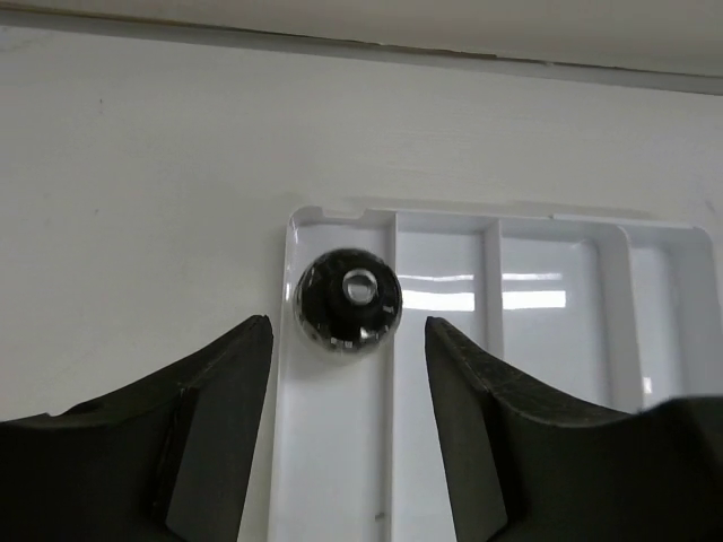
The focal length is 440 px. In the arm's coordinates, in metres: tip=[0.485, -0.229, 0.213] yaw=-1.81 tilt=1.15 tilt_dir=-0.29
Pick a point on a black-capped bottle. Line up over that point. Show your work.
Black-capped bottle: pixel (347, 300)
Spot straight below the gripper: (334, 350)
Offset right in the picture ≈ 0.006 m
Offset up in the picture ≈ 0.023 m
Picture right, in the arm's axes = (cos(yaw), sin(yaw)) = (cos(-1.81), sin(-1.81)) = (-0.237, -0.972)
Picture up, in the arm's axes = (-sin(yaw), cos(yaw)) = (0.972, -0.237)
Move = offset right * picture right + offset up * picture up = 0.006 * (-0.237, -0.972) + 0.023 * (0.972, -0.237) = (0.021, -0.011) m
New position = tip + move = (0.485, -0.229) + (0.021, -0.011) = (0.506, -0.240) m
Length of the move = sqrt(0.021^2 + (-0.011)^2) = 0.024 m
Already lined up (within 0.02 m)? 0.024 >= 0.02, so no
